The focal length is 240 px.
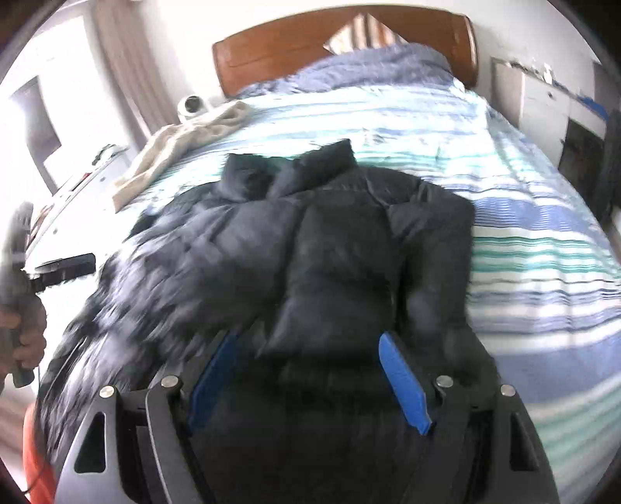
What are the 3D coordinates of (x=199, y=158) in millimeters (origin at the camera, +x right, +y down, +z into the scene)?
(-296, -302, 567)

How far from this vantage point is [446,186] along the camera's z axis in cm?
27.9

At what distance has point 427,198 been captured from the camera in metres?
0.23

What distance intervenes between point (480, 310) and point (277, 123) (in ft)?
2.40

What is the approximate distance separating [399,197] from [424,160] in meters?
0.17

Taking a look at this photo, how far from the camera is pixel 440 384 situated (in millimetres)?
68

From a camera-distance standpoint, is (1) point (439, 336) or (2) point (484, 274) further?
(2) point (484, 274)

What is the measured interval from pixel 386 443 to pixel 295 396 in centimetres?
6.2

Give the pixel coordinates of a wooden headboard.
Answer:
[311, 39]

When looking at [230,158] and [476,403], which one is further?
[230,158]

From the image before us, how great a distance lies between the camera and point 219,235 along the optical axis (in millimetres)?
219

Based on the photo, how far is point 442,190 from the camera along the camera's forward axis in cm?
23.4

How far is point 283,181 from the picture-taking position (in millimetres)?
303

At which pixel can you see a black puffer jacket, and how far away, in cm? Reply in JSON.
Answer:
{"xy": [349, 252], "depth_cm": 18.4}

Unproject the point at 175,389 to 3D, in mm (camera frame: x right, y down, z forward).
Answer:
(-45, 42, 65)

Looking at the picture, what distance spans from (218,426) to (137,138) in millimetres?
2385

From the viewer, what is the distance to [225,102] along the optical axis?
52.13 inches

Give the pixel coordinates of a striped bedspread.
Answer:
(543, 248)

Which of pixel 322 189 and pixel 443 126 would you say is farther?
pixel 443 126

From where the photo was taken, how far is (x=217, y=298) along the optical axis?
0.18 metres
